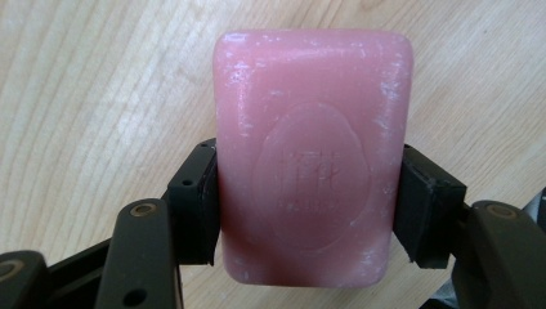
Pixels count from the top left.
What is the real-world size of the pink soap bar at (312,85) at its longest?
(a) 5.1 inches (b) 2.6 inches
b
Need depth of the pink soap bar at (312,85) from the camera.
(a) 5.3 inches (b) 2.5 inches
b
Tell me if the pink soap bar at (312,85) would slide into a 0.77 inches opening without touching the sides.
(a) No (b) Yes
a
